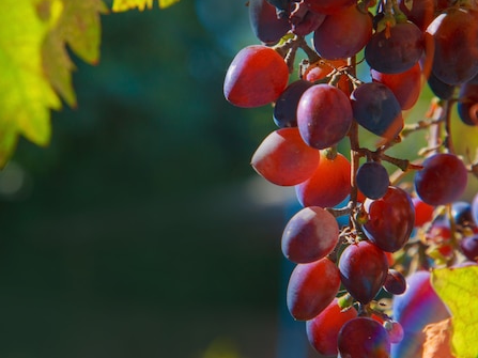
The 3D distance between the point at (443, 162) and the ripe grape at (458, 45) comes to 0.057 m.
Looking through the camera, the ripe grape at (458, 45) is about 0.315 m away.
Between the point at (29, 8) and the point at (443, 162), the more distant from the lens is the point at (443, 162).
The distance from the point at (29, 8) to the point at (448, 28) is 0.119 m.
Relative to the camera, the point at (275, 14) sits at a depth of 0.327 m.
